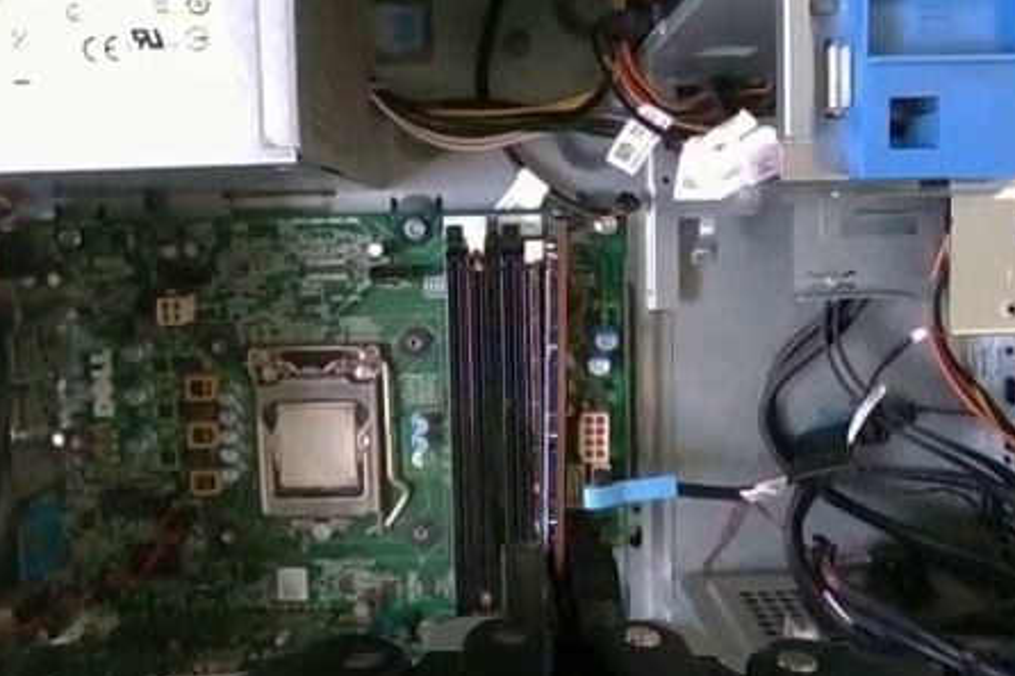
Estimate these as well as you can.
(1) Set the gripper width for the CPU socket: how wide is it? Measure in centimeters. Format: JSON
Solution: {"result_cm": 5.0}
